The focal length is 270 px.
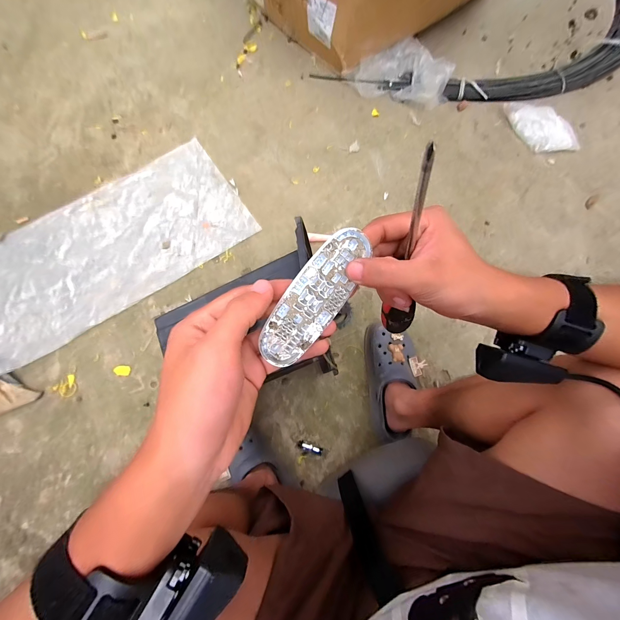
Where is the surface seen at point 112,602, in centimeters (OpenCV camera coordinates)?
(-9.2, 13.7, 12.6)

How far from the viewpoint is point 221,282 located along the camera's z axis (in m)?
0.70

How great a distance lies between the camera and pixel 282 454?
0.59 m

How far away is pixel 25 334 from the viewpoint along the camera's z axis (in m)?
0.64

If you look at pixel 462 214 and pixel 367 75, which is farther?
pixel 367 75

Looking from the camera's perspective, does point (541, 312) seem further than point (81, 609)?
Yes

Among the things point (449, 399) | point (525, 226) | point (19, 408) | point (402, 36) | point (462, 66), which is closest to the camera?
point (449, 399)

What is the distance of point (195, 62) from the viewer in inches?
34.86

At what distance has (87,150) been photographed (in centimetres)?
78.3

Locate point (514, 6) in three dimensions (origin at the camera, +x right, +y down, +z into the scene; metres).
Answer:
(0.733, -1.088, 0.961)

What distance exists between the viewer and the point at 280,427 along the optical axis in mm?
612

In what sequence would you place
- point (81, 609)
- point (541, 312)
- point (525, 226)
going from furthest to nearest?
point (525, 226), point (541, 312), point (81, 609)

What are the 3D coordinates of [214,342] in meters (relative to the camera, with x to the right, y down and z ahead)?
(-0.052, 0.018, 0.147)

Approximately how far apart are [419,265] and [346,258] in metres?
0.05

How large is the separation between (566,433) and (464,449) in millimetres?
113

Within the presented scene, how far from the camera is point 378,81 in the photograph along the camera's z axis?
87.3cm

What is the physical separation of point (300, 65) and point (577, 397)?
1122 mm

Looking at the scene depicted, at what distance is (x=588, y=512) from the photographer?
22.9cm

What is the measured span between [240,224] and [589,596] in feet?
2.59

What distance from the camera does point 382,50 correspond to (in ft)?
2.77

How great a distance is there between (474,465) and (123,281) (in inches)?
31.53

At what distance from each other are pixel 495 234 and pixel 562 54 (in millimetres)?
770

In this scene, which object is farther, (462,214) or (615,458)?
(462,214)
